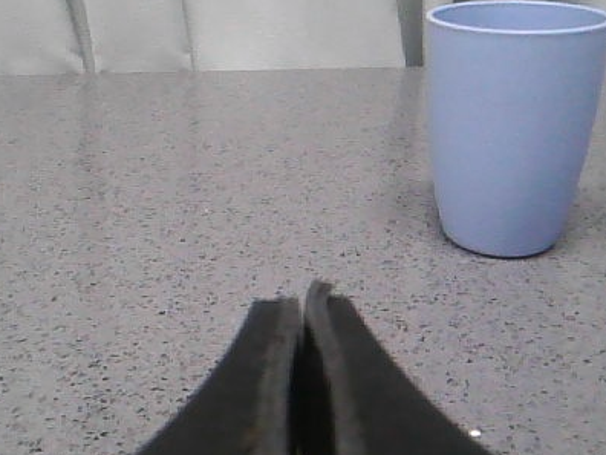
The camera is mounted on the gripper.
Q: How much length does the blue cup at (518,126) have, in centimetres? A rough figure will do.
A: I make the blue cup at (518,126) about 12 cm.
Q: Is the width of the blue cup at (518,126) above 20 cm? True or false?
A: False
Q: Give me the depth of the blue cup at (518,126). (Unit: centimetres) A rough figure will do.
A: It's about 31 cm away.
